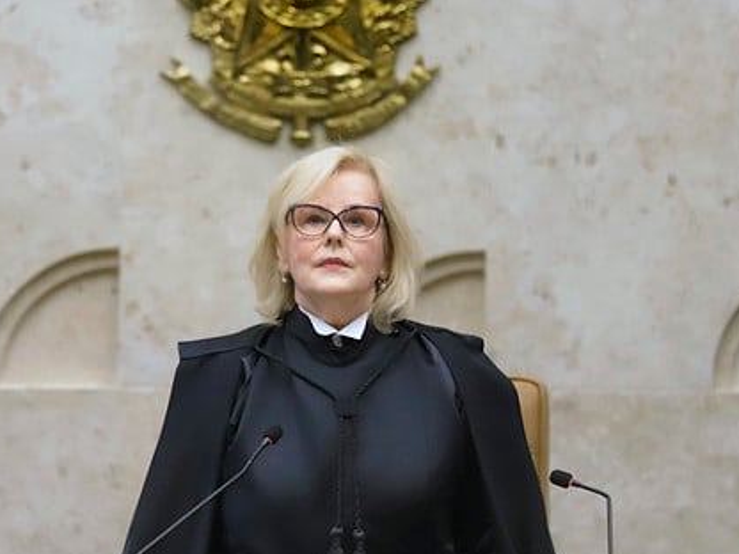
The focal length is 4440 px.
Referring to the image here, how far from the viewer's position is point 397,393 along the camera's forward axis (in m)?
7.01

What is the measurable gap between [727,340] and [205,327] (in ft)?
3.90

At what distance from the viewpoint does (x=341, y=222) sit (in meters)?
6.94

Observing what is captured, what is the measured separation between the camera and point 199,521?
22.4 ft

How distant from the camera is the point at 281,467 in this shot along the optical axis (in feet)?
22.5

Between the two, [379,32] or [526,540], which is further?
[379,32]

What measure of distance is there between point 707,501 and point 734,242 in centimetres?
59

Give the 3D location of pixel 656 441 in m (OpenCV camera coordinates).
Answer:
(0.65, 0.37, 10.04)

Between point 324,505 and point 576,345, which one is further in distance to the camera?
point 576,345

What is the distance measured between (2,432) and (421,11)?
135 cm

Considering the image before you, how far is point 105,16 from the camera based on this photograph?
32.9 ft

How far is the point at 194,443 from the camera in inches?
274

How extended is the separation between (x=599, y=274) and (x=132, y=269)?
1059 mm

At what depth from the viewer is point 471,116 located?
1008 centimetres

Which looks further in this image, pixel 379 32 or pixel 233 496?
pixel 379 32

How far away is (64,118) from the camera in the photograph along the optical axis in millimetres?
10044

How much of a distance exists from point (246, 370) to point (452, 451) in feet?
1.28

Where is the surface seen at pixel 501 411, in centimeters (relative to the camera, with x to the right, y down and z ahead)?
(21, 21, 709)

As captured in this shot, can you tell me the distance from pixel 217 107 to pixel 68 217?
423mm

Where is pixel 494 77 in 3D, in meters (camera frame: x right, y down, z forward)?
(0.28, -0.45, 10.07)

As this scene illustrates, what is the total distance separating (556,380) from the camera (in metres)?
10.0
